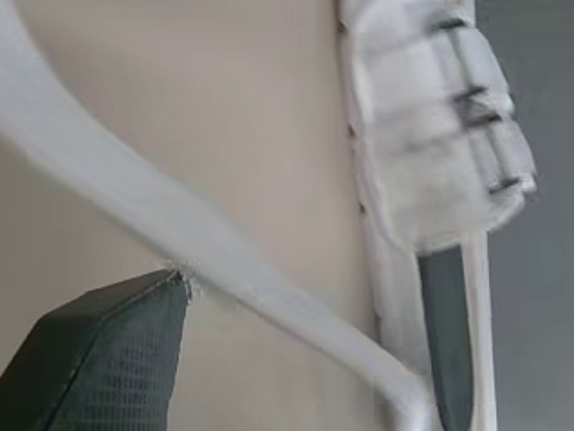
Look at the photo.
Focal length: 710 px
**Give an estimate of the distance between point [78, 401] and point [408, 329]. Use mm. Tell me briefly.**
Straight line: 258 millimetres.

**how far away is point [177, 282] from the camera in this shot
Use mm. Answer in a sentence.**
The camera is 102 millimetres from point [177, 282].

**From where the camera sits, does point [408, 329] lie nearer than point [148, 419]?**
No.

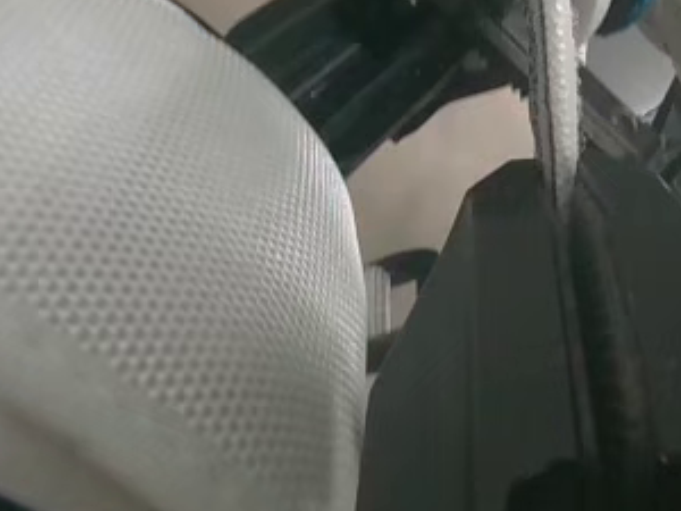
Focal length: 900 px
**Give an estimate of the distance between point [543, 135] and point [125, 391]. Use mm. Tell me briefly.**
Straight line: 43 millimetres.

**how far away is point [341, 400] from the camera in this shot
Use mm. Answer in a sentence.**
The camera is 98 millimetres from point [341, 400].

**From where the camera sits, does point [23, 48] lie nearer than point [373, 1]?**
Yes.

